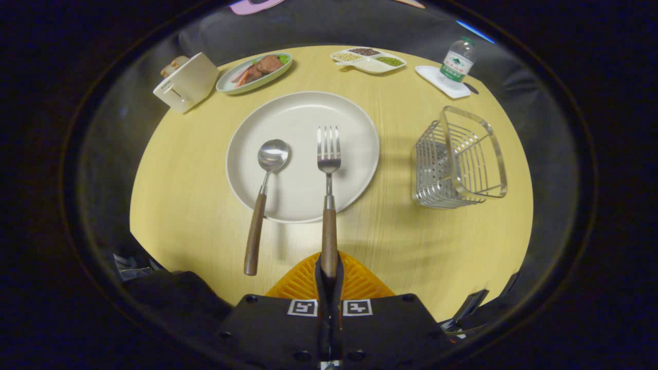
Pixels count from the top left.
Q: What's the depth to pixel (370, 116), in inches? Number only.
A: 9.7
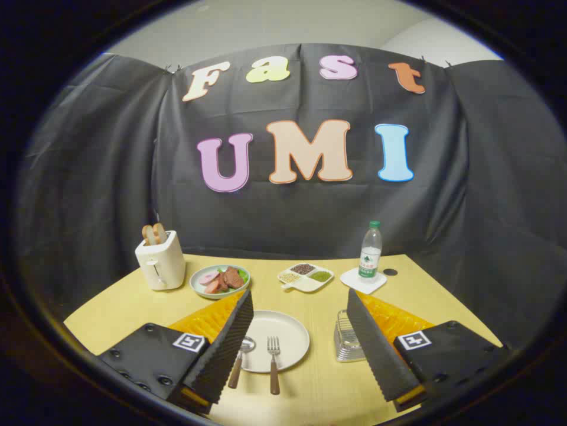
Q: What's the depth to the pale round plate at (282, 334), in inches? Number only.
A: 13.9
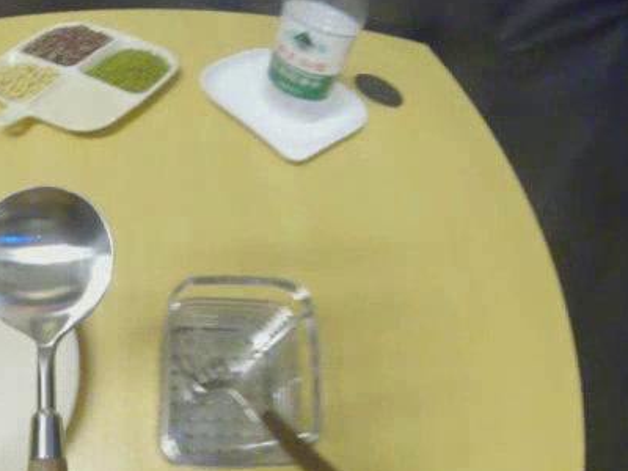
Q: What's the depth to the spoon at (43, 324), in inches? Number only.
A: 5.3
